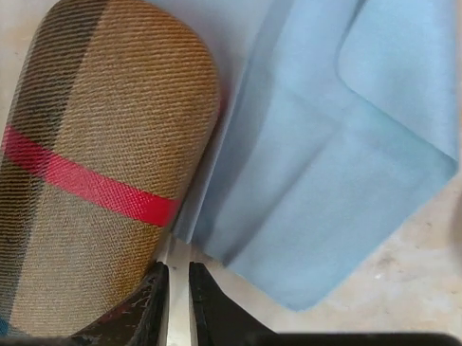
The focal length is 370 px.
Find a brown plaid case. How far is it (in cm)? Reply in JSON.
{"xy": [112, 116], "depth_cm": 10.8}
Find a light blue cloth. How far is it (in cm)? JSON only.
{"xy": [336, 141], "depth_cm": 12.8}
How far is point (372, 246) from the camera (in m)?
0.137
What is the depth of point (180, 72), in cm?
10.6
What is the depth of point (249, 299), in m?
0.155
